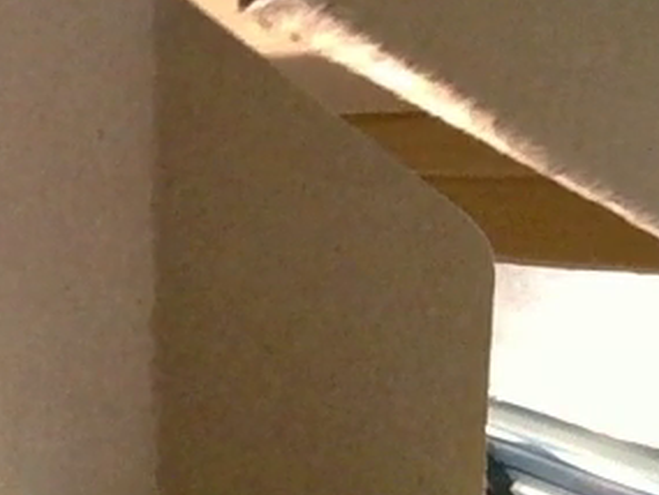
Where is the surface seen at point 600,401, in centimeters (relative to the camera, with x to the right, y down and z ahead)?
(9.6, 5.6, 35.0)

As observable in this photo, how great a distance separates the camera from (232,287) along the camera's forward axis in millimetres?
83

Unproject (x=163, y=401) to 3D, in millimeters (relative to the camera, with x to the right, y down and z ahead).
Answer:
(-14, 13, 77)

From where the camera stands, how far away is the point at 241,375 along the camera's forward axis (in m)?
0.084

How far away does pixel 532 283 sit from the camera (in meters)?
0.307

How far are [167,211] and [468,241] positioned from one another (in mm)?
47

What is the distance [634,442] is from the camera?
366 millimetres

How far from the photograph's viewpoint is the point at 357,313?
3.83 inches

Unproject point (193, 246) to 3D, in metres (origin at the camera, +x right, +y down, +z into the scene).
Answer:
(-0.012, 0.000, 0.079)

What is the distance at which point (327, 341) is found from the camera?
9.3 cm

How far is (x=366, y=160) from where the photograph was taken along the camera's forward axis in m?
0.099

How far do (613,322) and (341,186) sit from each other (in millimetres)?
221

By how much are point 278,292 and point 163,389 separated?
0.016m

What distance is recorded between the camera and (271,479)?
87 mm

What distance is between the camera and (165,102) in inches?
3.01
